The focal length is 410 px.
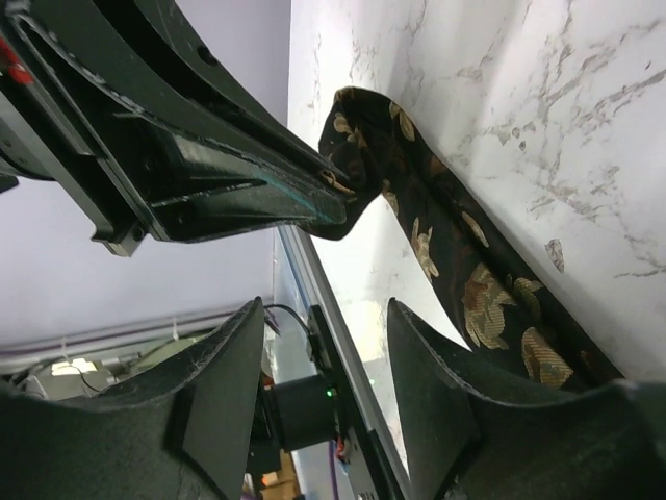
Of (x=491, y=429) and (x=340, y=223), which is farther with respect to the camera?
(x=340, y=223)

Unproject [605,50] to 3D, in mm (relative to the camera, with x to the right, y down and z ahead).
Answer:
(72, -53, 106)

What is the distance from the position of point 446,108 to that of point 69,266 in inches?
22.03

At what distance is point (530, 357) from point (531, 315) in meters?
0.016

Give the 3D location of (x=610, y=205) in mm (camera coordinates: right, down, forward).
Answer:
(77, -12, 111)

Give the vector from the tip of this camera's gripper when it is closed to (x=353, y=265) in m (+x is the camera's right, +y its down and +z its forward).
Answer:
(0.019, -0.009, 0.173)

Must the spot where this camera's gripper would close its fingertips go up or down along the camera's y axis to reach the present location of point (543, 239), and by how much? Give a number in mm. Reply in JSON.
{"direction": "up", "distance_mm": 25}

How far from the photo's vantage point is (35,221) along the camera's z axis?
0.492 meters

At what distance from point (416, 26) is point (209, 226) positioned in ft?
0.434

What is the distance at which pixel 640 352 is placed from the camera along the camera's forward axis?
0.359ft

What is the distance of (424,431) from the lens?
0.090 meters

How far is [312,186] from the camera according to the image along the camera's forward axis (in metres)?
0.160

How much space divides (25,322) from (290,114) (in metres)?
0.497

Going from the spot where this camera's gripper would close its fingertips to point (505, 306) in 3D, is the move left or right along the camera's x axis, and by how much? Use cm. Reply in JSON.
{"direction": "right", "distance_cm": 6.1}

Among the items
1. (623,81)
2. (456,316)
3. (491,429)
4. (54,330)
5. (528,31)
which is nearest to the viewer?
(491,429)

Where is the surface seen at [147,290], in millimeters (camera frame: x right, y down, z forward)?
(-285, 61, 627)

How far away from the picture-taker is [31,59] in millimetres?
123

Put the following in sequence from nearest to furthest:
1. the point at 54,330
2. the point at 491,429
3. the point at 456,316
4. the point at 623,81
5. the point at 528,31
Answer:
the point at 491,429 → the point at 623,81 → the point at 528,31 → the point at 456,316 → the point at 54,330

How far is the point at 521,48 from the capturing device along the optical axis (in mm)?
132

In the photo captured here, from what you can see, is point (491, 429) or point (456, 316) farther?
point (456, 316)

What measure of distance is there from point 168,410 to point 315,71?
0.325 m

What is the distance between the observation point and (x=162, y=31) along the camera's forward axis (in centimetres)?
14.5

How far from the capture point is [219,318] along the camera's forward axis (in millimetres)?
701

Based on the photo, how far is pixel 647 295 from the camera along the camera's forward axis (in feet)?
0.345

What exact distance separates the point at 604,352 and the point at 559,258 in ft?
0.100

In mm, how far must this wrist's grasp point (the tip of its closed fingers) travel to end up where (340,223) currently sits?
44
